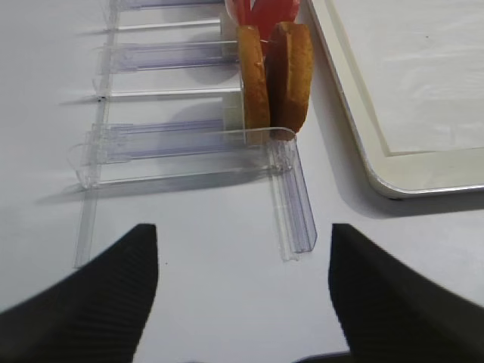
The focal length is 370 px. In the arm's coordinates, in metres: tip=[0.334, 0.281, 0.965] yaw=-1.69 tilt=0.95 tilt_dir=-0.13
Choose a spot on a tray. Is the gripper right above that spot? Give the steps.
Tray: pixel (355, 113)
Where the gripper would land: (238, 333)
Gap right in the picture ≈ 0.115 m
Gap up in the picture ≈ 0.196 m
Picture right, in the arm's axes = (cos(yaw), sin(yaw)) = (cos(-1.69), sin(-1.69)) = (-0.119, -0.993)
Picture up, in the arm's axes = (-sin(yaw), cos(yaw)) = (0.993, -0.119)
Move = gap right · picture right + gap up · picture up = 0.115 · (-0.119, -0.993) + 0.196 · (0.993, -0.119) = (0.181, -0.138) m
Goal = tip + move = (0.334, 0.281) + (0.181, -0.138) = (0.515, 0.143) m
Distance to move = √(0.181² + (-0.138)²) = 0.228 m
Lined up (within 0.02 m)? 0.228 ≥ 0.02, so no
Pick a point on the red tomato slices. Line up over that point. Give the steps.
Red tomato slices: pixel (261, 11)
Where the gripper would land: (238, 333)
Gap right in the picture ≈ 0.024 m
Gap up in the picture ≈ 0.291 m
Picture right, in the arm's axes = (cos(yaw), sin(yaw)) = (cos(-1.69), sin(-1.69)) = (-0.119, -0.993)
Picture up, in the arm's axes = (-sin(yaw), cos(yaw)) = (0.993, -0.119)
Move = gap right · picture right + gap up · picture up = 0.024 · (-0.119, -0.993) + 0.291 · (0.993, -0.119) = (0.286, -0.058) m
Goal = tip + move = (0.334, 0.281) + (0.286, -0.058) = (0.620, 0.223) m
Distance to move = √(0.286² + (-0.058)²) = 0.292 m
Lined up before the move (within 0.02 m)? 0.292 ≥ 0.02, so no
